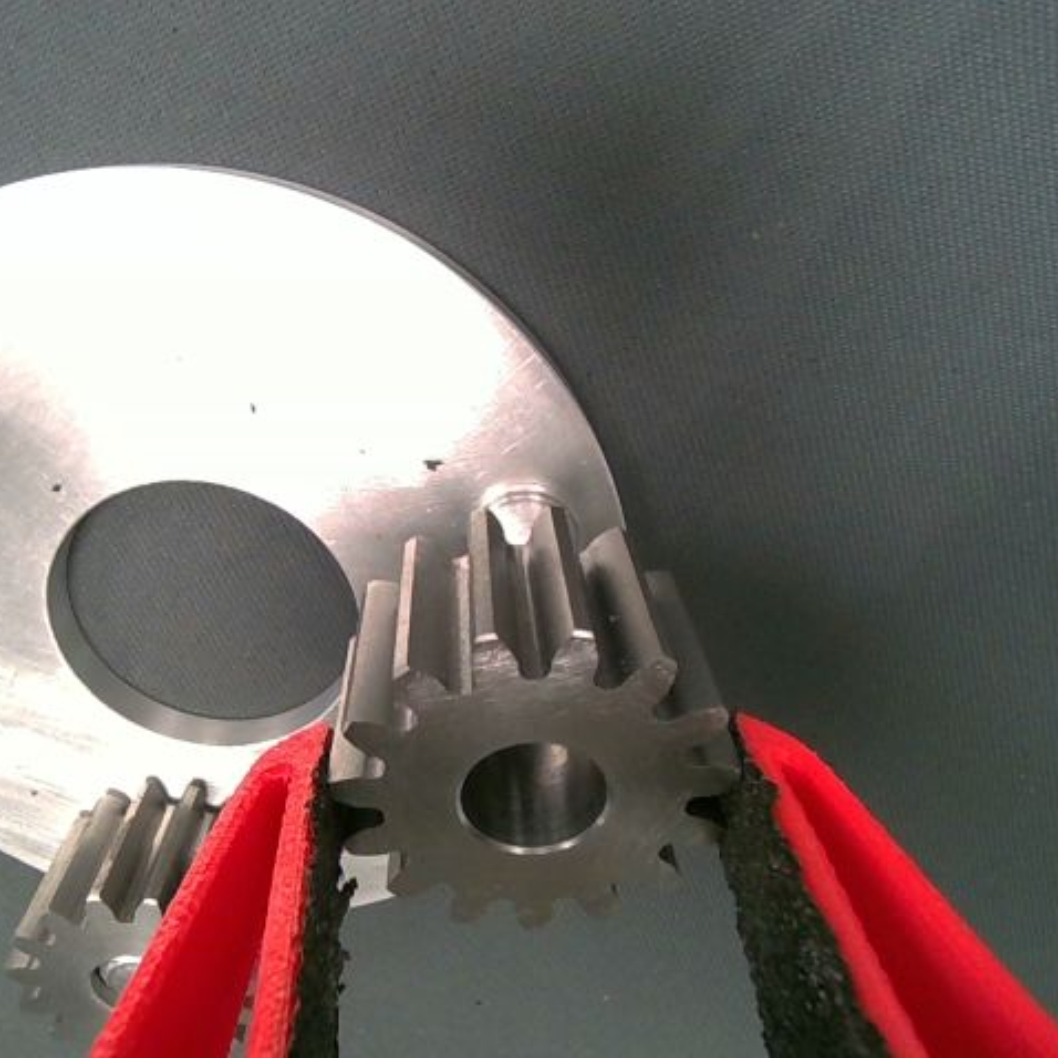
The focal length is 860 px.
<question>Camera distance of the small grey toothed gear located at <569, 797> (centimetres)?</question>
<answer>9.1</answer>
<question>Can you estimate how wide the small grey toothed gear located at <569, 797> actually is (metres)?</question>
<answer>0.038</answer>
